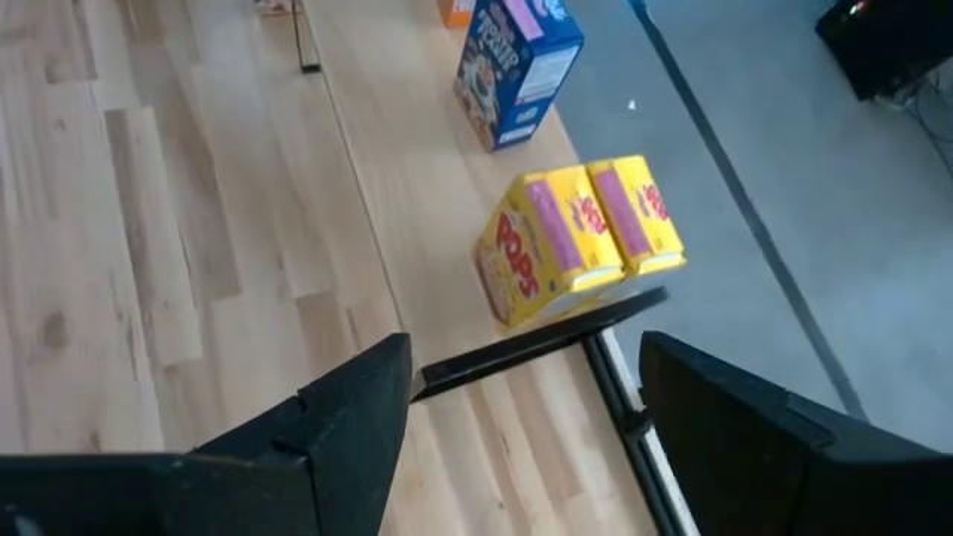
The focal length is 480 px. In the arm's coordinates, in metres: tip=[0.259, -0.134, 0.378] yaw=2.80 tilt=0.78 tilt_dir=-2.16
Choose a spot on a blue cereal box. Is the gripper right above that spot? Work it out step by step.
Blue cereal box: pixel (524, 36)
Where the gripper would land: (399, 438)
Error right in the image ≈ 0.041 m
Error up in the image ≈ 0.232 m
Image right, in the arm's axes = (cos(yaw), sin(yaw)) = (cos(2.80), sin(2.80)) = (-0.942, 0.335)
Image up, in the arm's axes = (-sin(yaw), cos(yaw)) = (-0.335, -0.942)
Move = error right · image right + error up · image up = 0.041 · (-0.942, 0.335) + 0.232 · (-0.335, -0.942) = (-0.116, -0.205) m
New position = tip + move = (0.259, -0.134) + (-0.116, -0.205) = (0.143, -0.339) m
Distance to move = √((-0.116)² + (-0.205)²) = 0.236 m
Lined up (within 0.02 m)? 0.236 ≥ 0.02, so no
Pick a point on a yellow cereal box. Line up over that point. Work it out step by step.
Yellow cereal box: pixel (547, 261)
Where the gripper would land: (399, 438)
Error right in the image ≈ 0.055 m
Error up in the image ≈ 0.083 m
Image right, in the arm's axes = (cos(yaw), sin(yaw)) = (cos(2.80), sin(2.80)) = (-0.942, 0.335)
Image up, in the arm's axes = (-sin(yaw), cos(yaw)) = (-0.335, -0.942)
Move = error right · image right + error up · image up = 0.055 · (-0.942, 0.335) + 0.083 · (-0.335, -0.942) = (-0.080, -0.060) m
New position = tip + move = (0.259, -0.134) + (-0.080, -0.060) = (0.179, -0.194) m
Distance to move = √((-0.080)² + (-0.060)²) = 0.100 m
Lined up to begin with (within 0.02 m)? 0.100 ≥ 0.02, so no
